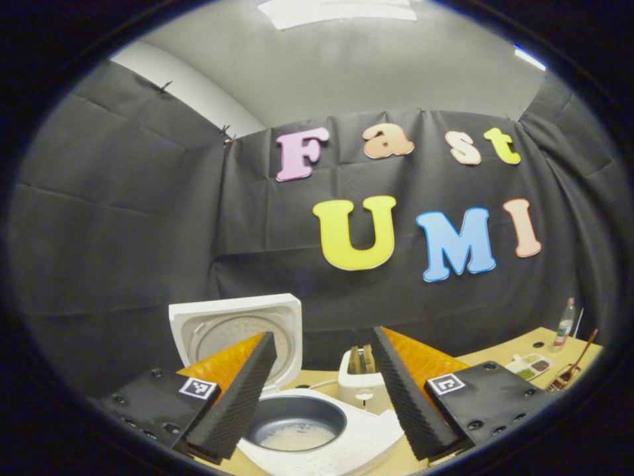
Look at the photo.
If I'm looking through this camera, how far away is the spot at (384, 174)? Round it. Answer in a sentence.
The camera is 0.89 meters from the spot at (384, 174).

How far away does the spot at (376, 143) sit from the point where this was shot? Round it. Tell me briefly.
0.94 meters from the camera.

Need to know if the spot at (352, 201) is further from the camera than the spot at (298, 110).
no

